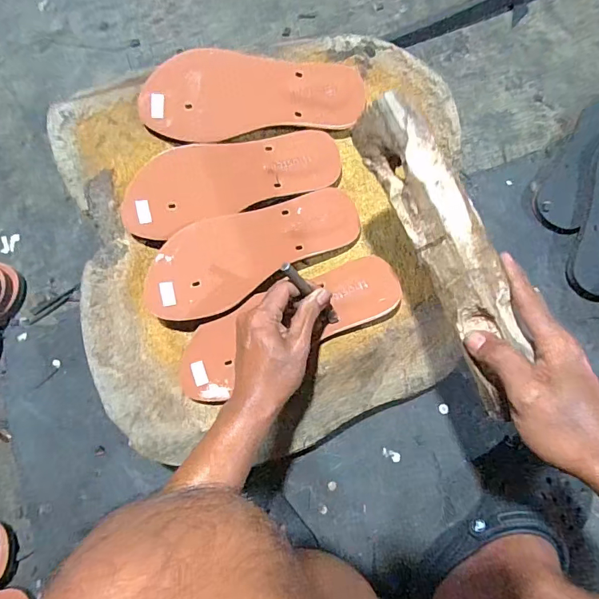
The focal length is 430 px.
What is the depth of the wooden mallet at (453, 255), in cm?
33.7
